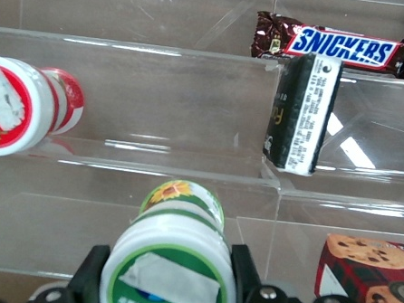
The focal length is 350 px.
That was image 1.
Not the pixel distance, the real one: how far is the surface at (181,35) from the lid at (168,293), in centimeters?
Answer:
26.9
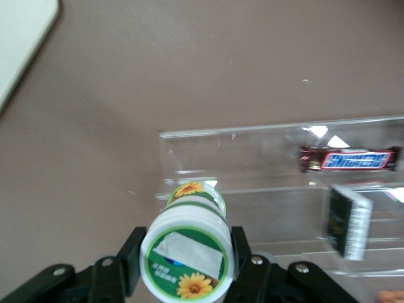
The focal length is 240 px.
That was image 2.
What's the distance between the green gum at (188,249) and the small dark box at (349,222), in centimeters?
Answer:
22.7
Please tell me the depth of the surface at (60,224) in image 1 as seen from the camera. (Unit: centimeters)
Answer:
23.5
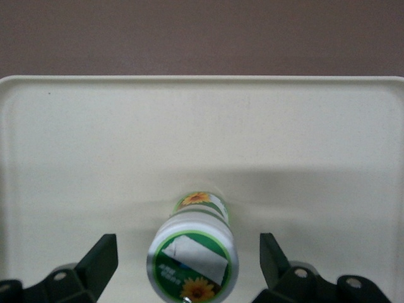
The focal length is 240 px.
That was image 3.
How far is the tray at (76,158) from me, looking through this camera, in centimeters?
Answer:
22.5
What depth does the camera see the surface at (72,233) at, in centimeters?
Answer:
23.0
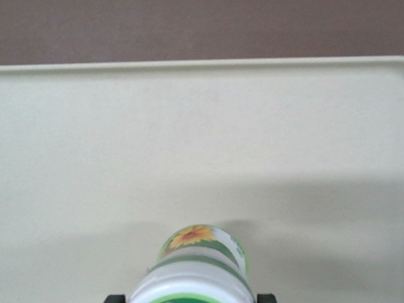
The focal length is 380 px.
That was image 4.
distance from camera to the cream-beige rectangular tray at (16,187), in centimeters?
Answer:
27.3
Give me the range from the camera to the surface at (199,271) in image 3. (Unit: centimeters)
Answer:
13.7
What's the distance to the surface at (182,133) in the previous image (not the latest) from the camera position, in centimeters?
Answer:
21.9
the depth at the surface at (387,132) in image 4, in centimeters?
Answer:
25.2
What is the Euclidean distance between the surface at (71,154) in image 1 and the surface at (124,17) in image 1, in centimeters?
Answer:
16.2
